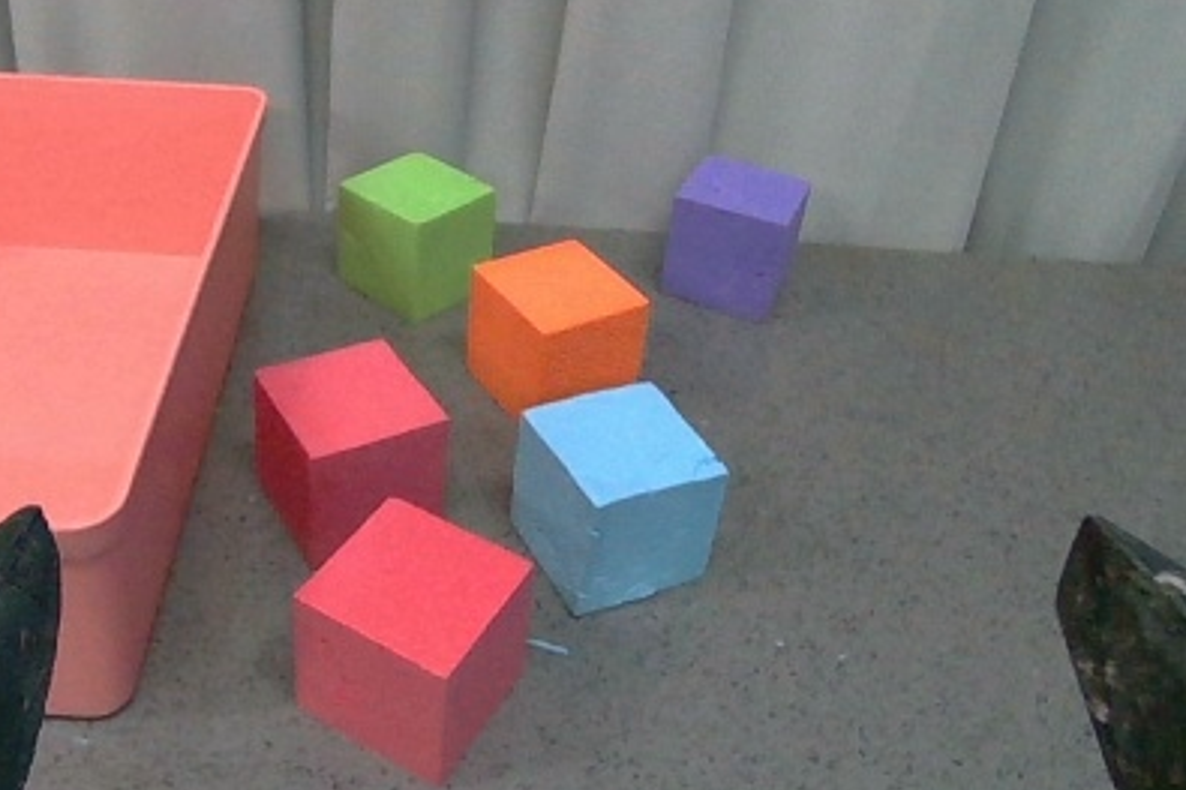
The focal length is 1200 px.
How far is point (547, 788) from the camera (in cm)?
40.4
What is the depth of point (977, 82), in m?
0.675
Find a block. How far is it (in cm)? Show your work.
Pixel: (412, 620)
Endpoints: (351, 739), (465, 531)
Apparent size = √((465 − 351)² + (739 − 531)²) = 237 px
Physical size ≈ 8.1 cm
Distance from the camera = focal length × physical size ÷ apparent size = 1200 × 8.1 ÷ 237 = 41.0 cm
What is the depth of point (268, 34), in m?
0.673
